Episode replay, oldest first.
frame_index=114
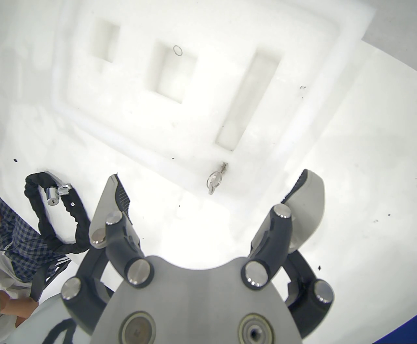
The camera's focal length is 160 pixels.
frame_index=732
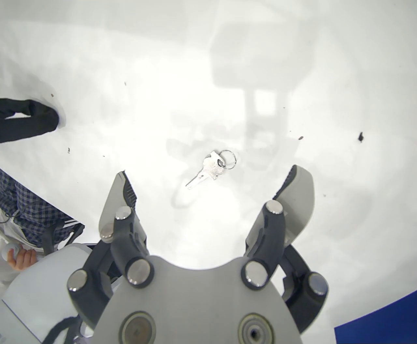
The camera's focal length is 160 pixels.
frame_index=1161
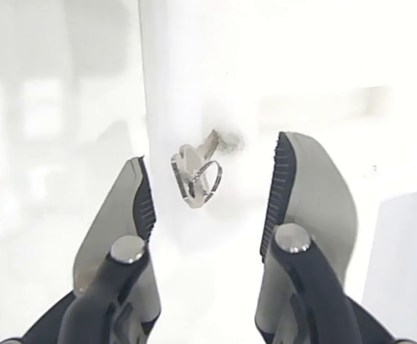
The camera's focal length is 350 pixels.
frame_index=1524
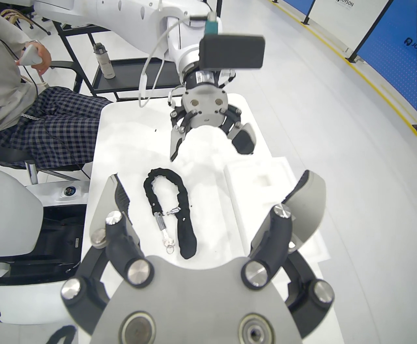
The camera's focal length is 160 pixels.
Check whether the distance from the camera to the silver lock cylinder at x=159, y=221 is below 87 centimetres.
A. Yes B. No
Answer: A
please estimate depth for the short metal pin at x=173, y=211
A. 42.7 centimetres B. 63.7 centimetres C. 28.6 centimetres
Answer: A
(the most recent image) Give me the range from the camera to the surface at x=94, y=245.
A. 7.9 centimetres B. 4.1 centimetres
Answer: A
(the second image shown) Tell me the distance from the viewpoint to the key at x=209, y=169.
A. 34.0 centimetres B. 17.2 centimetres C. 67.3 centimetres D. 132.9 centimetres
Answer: B
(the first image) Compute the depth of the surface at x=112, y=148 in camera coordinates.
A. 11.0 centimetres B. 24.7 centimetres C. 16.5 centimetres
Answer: B
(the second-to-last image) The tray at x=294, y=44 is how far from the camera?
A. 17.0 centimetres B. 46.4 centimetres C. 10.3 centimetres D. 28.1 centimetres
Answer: A
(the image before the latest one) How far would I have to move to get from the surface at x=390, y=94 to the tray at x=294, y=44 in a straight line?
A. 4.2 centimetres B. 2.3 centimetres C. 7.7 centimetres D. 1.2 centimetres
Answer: C
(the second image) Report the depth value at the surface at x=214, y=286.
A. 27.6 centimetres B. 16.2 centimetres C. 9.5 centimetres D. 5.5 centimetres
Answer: D
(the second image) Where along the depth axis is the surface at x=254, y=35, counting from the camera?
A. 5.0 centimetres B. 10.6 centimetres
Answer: B
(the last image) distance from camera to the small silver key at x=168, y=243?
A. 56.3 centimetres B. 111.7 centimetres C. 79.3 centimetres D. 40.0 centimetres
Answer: D
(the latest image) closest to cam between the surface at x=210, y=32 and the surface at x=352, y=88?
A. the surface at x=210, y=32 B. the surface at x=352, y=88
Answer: A
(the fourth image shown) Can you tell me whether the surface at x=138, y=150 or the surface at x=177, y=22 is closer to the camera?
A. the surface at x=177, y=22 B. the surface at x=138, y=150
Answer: A
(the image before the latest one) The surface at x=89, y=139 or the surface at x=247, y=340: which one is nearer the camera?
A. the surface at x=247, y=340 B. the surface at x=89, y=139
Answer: B
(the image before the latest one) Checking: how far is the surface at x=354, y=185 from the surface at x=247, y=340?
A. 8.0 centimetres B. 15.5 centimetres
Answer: B
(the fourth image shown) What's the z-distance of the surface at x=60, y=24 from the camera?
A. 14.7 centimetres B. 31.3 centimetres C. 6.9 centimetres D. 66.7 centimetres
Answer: D
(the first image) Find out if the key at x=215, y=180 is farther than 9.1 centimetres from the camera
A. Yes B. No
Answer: A
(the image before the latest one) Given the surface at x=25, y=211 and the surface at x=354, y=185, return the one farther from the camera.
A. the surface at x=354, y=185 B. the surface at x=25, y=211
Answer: A
